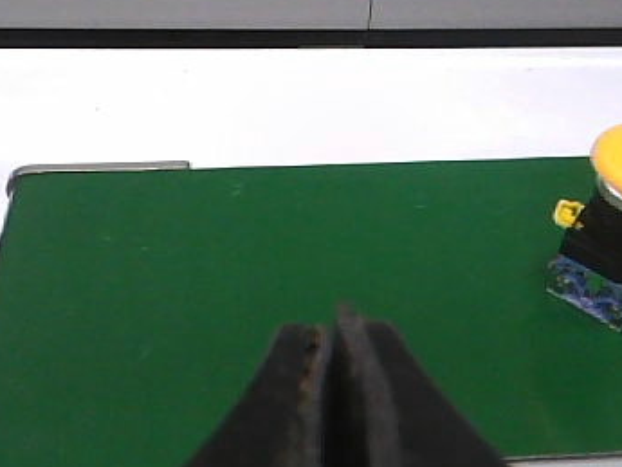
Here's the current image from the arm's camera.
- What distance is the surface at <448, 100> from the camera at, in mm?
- Approximately 544mm
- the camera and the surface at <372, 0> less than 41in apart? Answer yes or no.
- Yes
